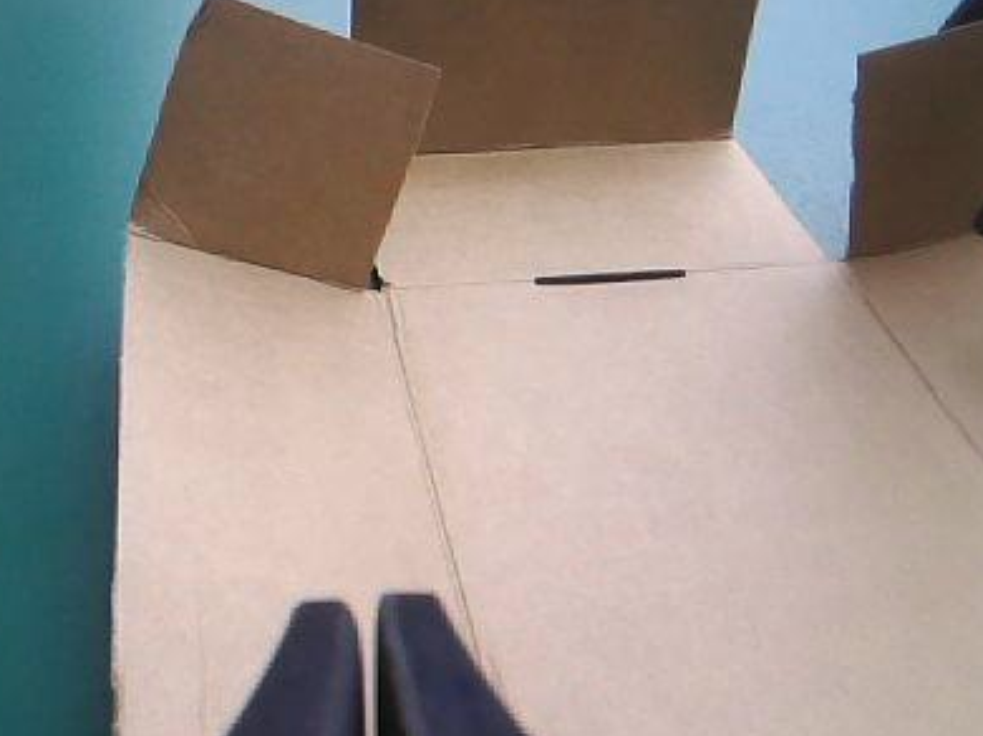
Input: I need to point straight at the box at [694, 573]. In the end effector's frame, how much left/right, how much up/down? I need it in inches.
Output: It's 3.9 inches to the right and 4.6 inches down in the gripper's frame.
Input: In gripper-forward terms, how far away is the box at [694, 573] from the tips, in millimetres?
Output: 220 millimetres or so.
